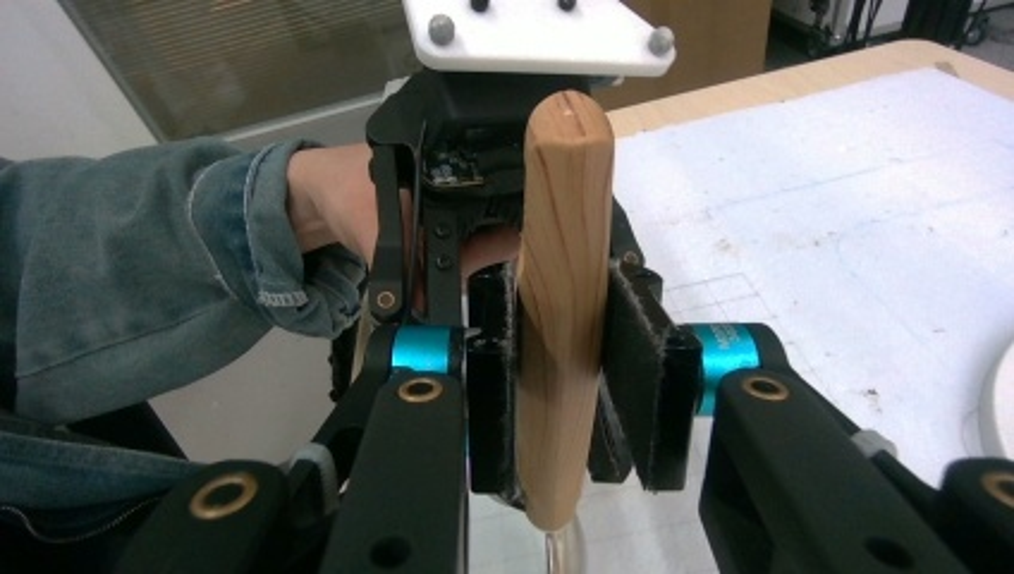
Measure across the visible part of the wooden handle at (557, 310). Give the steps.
True size ≈ 1.4 cm
Opposite edges: (525, 308), (604, 313)
Size in the image = √((604 - 525)² + (313 - 308)²) = 79 px
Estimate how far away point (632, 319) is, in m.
0.085
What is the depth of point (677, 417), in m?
0.078
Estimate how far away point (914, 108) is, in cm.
41.8
